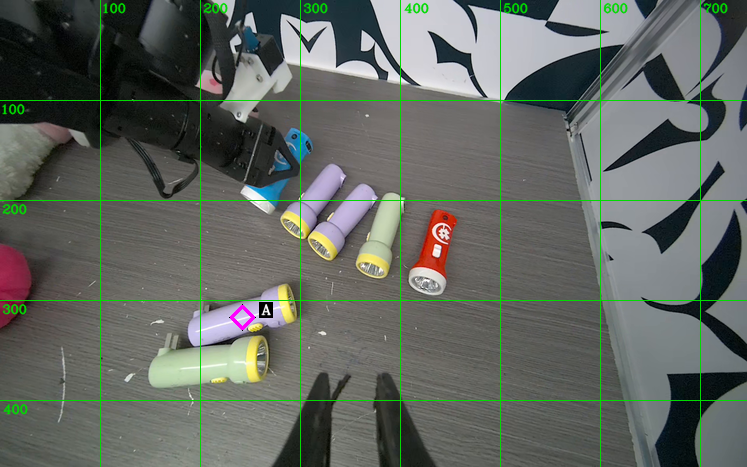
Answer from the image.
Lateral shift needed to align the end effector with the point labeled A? 139 mm left
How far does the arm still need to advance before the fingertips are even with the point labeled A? 170 mm
